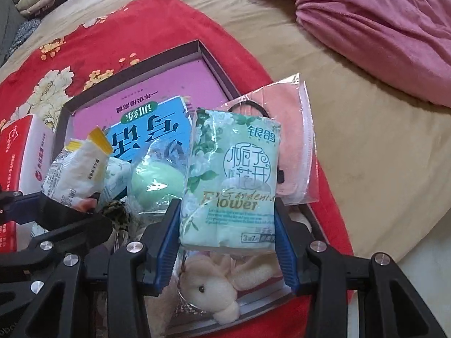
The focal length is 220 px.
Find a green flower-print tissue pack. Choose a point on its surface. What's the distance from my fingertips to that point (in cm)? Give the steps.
Where the fingertips would meet: at (229, 207), depth ≈ 12.9 cm
Green flower-print tissue pack: at (232, 165), depth ≈ 10.6 cm
Ahead = object depth - fingertip depth = 10.6 - 12.9 = -2.3 cm
Right of the fingertips ≈ 0.1 cm
Down from the fingertips ≈ -2.7 cm
Distance = sqrt(ahead^2 + right^2 + down^2) = sqrt((-2.3)^2 + 0.1^2 + (-2.7)^2) = 3.5 cm
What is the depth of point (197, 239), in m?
0.092
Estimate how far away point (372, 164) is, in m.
0.190
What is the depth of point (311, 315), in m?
0.049
